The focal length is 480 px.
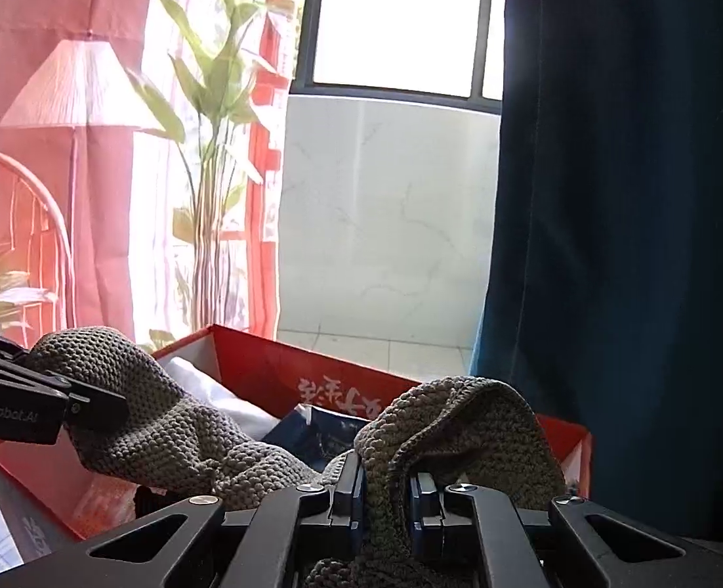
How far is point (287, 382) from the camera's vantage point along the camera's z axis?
37.6 centimetres

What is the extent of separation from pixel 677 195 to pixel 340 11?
2001 millimetres

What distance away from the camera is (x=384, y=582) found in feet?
0.346

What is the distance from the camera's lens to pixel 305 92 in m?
1.958

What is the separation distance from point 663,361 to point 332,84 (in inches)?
75.88

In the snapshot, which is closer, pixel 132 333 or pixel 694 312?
pixel 694 312

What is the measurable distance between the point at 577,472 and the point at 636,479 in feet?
0.583

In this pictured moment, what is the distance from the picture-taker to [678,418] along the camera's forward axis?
339 millimetres

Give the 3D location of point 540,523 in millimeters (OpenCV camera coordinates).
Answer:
(33, 41, 78)

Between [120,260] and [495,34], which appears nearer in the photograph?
[120,260]

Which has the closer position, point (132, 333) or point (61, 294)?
point (61, 294)

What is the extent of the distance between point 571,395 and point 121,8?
74.5 centimetres

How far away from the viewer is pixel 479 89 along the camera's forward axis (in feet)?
6.242

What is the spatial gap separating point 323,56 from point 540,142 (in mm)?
1877

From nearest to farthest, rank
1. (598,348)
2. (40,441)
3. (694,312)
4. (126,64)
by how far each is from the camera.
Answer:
(40,441) → (694,312) → (598,348) → (126,64)

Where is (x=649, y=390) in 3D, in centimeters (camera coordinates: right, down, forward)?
(23.9, 7.5, 35.2)

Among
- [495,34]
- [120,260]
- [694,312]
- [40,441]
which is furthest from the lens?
[495,34]

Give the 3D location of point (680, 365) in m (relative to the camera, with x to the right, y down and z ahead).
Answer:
(0.255, 0.051, 0.330)

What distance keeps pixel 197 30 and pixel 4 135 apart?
1.226 feet

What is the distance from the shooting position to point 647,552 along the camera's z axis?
0.208 feet

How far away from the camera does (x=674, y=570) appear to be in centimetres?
5.2

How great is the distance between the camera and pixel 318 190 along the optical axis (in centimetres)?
199.2

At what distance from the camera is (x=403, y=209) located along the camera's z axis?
6.456ft
